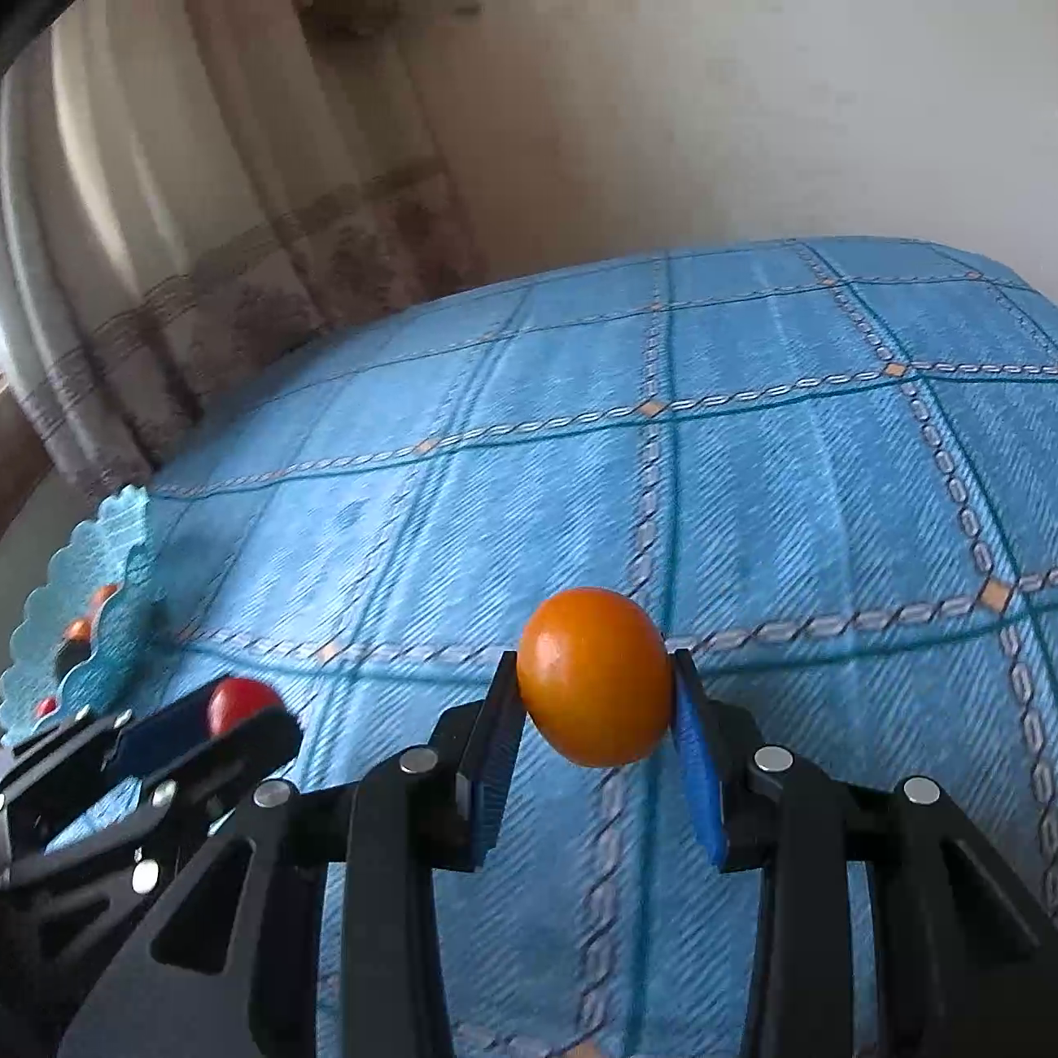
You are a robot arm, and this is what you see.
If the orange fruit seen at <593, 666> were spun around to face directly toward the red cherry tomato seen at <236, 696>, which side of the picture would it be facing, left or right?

left

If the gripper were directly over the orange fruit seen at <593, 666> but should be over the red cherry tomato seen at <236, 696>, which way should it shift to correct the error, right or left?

left

